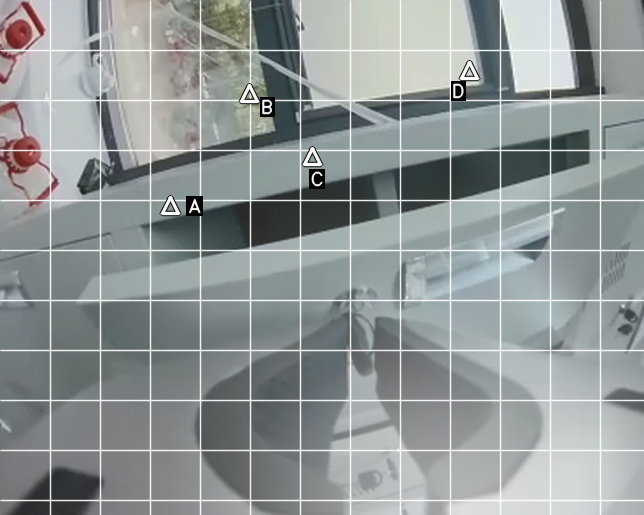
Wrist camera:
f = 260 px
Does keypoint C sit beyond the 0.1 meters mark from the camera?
Yes.
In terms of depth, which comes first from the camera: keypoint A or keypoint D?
Keypoint A.
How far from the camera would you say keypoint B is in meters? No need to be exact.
About 0.88 meters.
